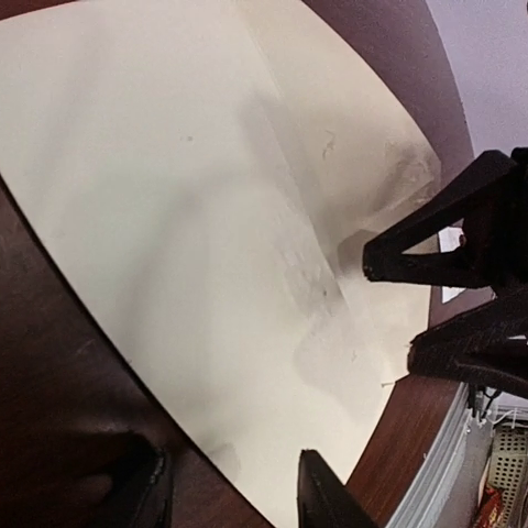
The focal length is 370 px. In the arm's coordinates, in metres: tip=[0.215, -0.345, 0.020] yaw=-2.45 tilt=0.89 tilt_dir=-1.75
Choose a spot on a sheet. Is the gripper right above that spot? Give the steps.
Sheet: pixel (183, 147)
Where the gripper would land: (201, 453)
Offset right in the picture ≈ -0.011 m
Offset up in the picture ≈ 0.091 m
Picture right, in the arm's axes = (cos(yaw), sin(yaw)) = (cos(-2.45), sin(-2.45)) = (-0.770, -0.638)
Picture up, in the arm's axes = (-sin(yaw), cos(yaw)) = (0.638, -0.770)
Move = offset right × picture right + offset up × picture up = -0.011 × (-0.770, -0.638) + 0.091 × (0.638, -0.770) = (0.067, -0.063) m
Target = tip + move = (0.215, -0.345) + (0.067, -0.063) = (0.282, -0.408) m
Distance to move = √(0.067² + (-0.063)²) = 0.092 m
Lined up (within 0.02 m)? 0.092 ≥ 0.02, so no
